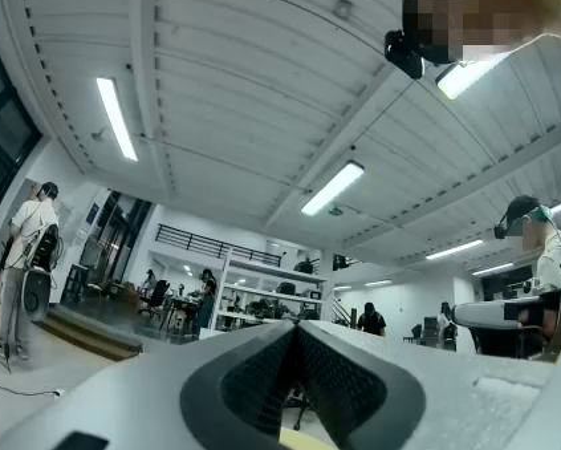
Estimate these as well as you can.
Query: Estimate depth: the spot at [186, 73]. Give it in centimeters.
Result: 165.7
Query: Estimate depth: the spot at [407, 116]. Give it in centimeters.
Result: 167.4
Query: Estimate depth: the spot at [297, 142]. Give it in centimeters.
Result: 231.5
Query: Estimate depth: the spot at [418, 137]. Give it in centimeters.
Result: 186.2
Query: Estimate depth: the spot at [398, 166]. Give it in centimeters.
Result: 232.6
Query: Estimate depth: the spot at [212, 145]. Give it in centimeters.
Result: 256.9
